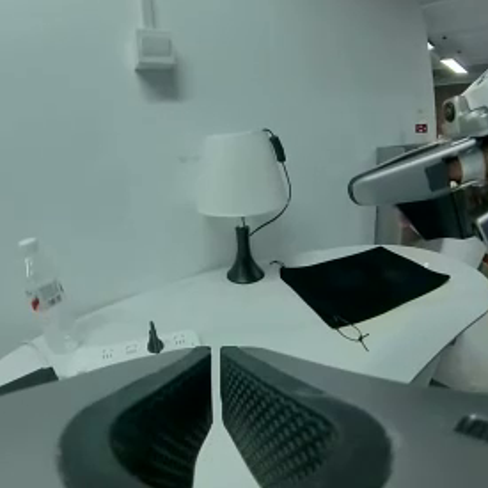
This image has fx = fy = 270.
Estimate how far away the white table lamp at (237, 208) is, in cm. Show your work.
True size ≈ 17.8 cm
Endpoints: (202, 212), (285, 203)
Apparent size = √((285 - 202)² + (212 - 203)²) = 83 px
Depth = focal length · true size / apparent size = 270 · 17.8 / 83 = 57.9 cm
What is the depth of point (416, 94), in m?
1.275
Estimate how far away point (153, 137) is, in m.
0.598
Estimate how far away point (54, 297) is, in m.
0.419
